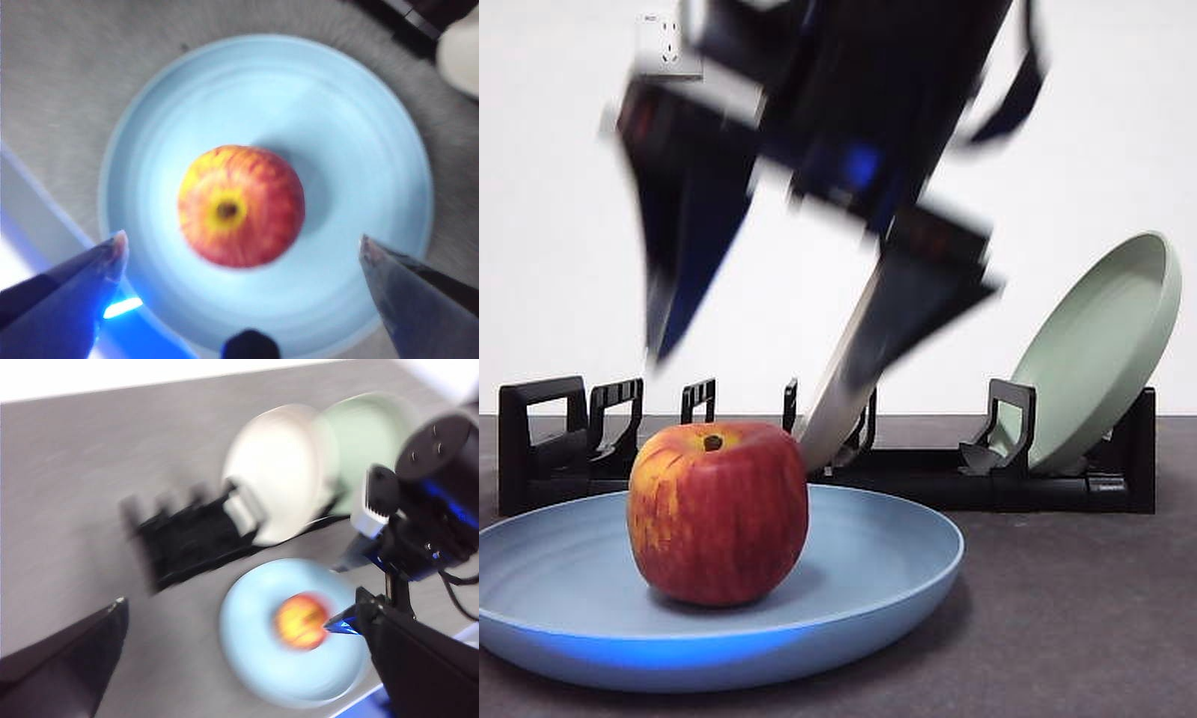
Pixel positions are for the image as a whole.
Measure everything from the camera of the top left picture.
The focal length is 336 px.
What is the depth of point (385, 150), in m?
0.205
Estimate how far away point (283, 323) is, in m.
0.216
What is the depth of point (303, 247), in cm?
21.9
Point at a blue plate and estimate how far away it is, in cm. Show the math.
Pixel: (359, 134)
Opposite edges: (174, 328), (358, 63)
Size in the image = sqrt((358 - 174)^2 + (328 - 63)^2) = 323 px
Actual size ≈ 20.1 cm
Distance from the camera = focal length * actual size / size in the image = 336 * 20.1 / 323 = 20.9 cm
